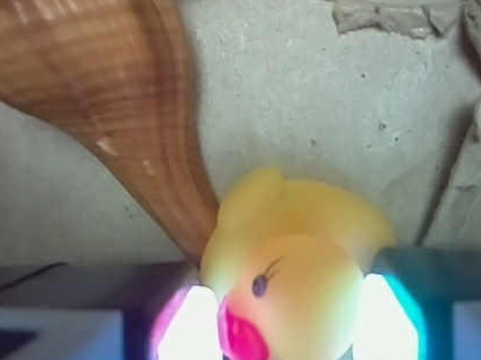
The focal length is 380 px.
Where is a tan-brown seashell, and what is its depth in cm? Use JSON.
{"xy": [70, 31], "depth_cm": 5.1}
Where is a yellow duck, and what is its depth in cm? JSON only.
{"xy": [292, 246], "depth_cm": 6.4}
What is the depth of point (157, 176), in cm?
6.6
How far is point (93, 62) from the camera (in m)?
0.053
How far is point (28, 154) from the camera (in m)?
0.073
